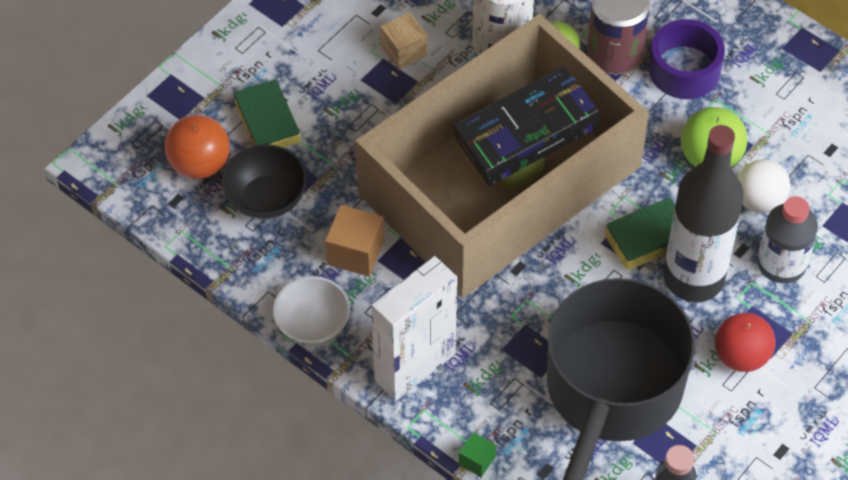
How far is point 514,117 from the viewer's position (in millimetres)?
2667

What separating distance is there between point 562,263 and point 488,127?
0.632 ft

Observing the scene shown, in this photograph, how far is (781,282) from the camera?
2677 mm

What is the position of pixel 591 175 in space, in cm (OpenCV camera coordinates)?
(20.6, -7.9, 268.2)

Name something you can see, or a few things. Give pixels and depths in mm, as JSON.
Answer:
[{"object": "bottle", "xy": [787, 241], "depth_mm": 2604}]

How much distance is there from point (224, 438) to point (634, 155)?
3.218 ft

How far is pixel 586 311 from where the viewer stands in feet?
8.575

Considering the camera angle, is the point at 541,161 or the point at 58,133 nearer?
the point at 541,161

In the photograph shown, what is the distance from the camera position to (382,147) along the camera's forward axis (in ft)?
8.792

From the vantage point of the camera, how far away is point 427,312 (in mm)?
2483

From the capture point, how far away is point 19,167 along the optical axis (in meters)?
3.683

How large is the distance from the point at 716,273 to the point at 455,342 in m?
0.324

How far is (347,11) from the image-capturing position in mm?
2906

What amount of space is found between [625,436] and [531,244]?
0.943 feet

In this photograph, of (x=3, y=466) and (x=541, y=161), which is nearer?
(x=541, y=161)

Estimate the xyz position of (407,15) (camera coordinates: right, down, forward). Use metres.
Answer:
(-0.022, -0.293, 2.846)

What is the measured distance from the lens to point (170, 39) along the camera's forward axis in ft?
12.555

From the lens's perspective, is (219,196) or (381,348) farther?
(219,196)
